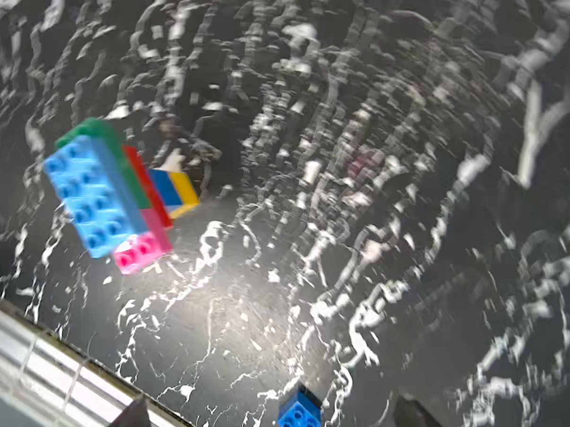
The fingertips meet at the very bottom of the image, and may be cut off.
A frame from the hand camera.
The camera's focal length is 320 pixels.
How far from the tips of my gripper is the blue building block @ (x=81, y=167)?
Approximately 17.4 centimetres.
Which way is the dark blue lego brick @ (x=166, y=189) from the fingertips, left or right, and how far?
Left: 9.3 centimetres.
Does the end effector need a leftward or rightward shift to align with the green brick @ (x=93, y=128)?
Left.
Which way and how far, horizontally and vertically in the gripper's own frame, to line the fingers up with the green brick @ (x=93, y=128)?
Left: 12.1 centimetres, up: 5.3 centimetres.
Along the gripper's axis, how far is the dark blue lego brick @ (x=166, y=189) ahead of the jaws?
Approximately 18.8 centimetres.
